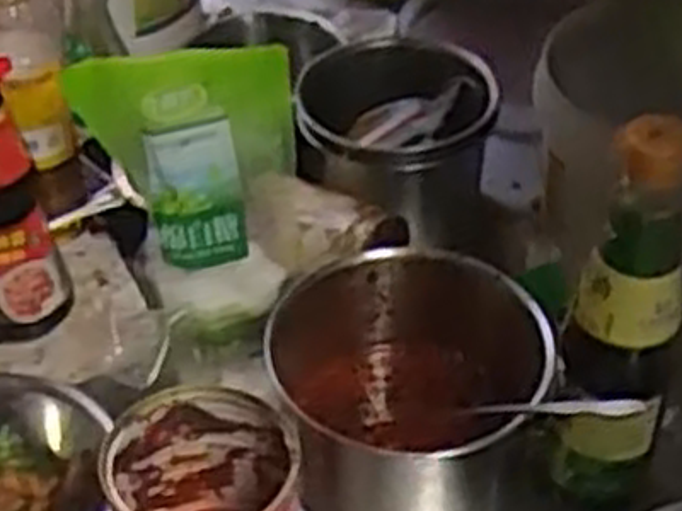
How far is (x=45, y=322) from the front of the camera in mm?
824

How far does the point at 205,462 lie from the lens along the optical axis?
72.4cm

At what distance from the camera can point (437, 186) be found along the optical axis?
3.255 feet

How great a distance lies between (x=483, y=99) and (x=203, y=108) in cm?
24.1

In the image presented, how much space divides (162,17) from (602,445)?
606 mm

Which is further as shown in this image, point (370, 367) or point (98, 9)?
point (98, 9)

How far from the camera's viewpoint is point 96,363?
809 millimetres

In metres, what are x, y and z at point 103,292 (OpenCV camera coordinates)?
(-0.163, 0.025, 0.872)

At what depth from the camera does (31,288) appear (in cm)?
80.1

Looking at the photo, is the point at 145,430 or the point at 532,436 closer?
the point at 145,430

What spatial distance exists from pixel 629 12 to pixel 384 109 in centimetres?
18.3

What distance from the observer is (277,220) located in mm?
870

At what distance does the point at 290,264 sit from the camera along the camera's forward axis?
34.20 inches

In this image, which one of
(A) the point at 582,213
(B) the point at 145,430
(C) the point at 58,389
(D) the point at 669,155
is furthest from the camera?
(A) the point at 582,213

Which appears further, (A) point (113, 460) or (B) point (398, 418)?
(B) point (398, 418)

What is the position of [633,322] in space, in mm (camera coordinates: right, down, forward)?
(150, 35, 666)

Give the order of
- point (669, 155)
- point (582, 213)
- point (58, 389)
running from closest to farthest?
point (669, 155) < point (58, 389) < point (582, 213)

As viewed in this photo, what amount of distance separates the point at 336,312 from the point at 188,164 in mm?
131

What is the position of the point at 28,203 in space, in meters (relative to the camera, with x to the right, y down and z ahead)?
(-0.193, -0.032, 0.782)

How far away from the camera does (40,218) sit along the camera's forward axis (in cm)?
79.6

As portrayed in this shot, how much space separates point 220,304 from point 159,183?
9.9 cm

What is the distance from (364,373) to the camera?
82.3 cm

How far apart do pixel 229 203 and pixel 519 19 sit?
47.5cm
